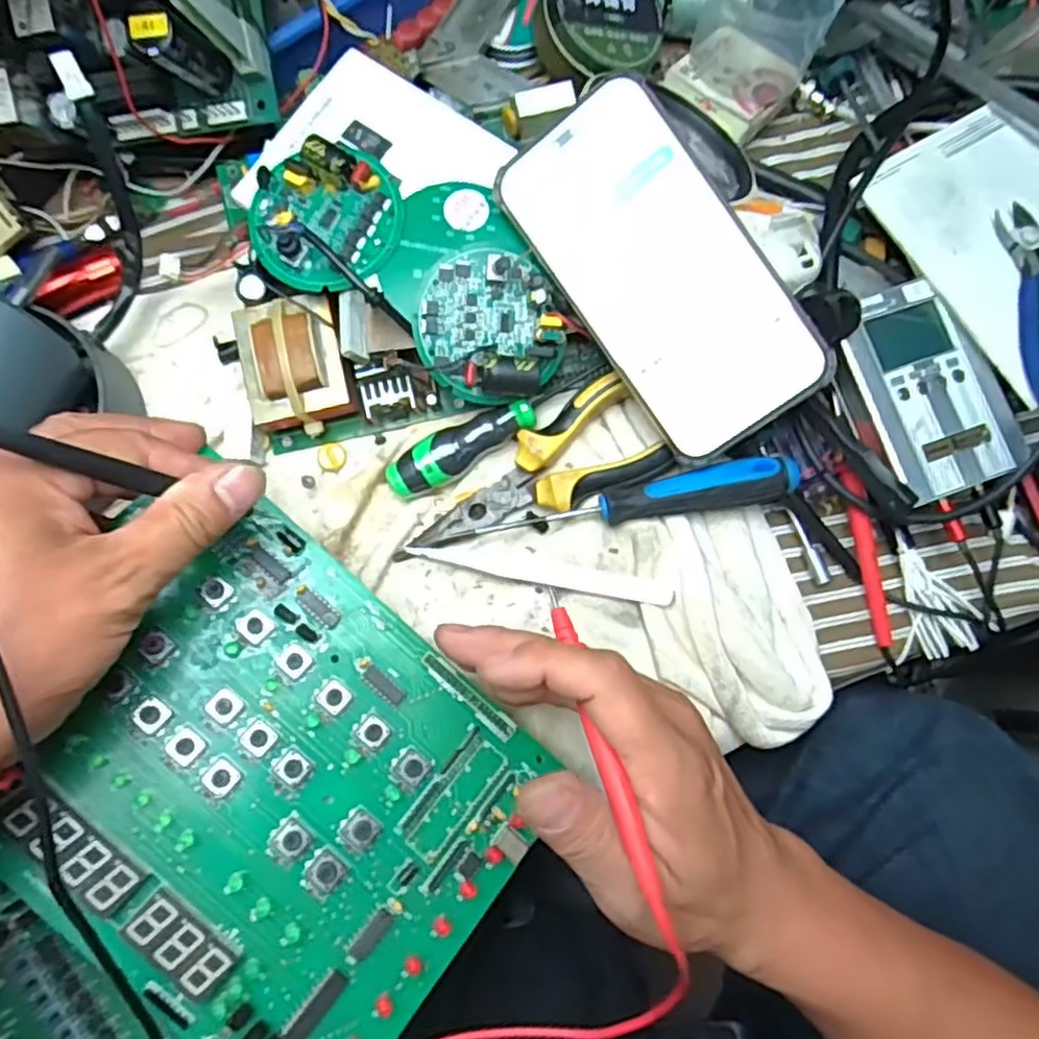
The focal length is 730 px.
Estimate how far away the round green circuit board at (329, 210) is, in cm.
33.2
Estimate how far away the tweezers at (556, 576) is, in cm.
35.0
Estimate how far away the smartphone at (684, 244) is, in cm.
32.2
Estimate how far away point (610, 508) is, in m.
0.33
